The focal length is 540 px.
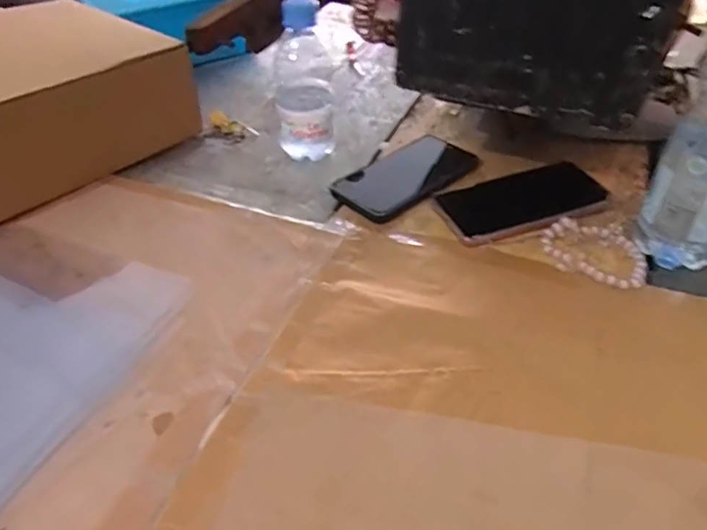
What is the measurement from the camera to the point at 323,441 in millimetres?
343

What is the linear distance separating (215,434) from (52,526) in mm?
98

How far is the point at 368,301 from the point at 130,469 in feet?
0.659

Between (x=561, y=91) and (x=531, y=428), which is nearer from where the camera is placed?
(x=531, y=428)

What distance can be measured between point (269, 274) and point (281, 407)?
130 millimetres

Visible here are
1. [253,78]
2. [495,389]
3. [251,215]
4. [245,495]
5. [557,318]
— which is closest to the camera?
[245,495]

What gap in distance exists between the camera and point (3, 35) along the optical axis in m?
0.653

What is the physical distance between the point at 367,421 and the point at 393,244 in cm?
18.4

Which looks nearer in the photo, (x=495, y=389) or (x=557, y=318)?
(x=495, y=389)

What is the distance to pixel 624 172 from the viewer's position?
1.834 ft

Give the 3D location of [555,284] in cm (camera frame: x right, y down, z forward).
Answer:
(16.5, 1.6, 43.5)

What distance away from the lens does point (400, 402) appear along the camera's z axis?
36.0 centimetres

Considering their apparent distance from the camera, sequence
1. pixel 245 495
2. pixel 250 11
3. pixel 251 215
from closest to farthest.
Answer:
pixel 245 495, pixel 251 215, pixel 250 11

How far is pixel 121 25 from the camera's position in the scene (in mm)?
763

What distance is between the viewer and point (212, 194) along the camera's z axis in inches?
21.91

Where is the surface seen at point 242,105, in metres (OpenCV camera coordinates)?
(-0.146, -0.209, 0.708)

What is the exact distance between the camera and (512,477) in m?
0.322

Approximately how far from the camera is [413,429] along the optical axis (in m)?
0.345

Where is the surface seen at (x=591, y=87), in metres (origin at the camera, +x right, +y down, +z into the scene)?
(0.184, -0.137, 0.411)

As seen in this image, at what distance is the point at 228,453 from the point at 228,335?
0.094 m

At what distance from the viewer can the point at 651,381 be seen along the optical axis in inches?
14.49

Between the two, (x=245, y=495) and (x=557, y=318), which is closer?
(x=245, y=495)

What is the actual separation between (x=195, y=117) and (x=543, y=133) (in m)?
0.399
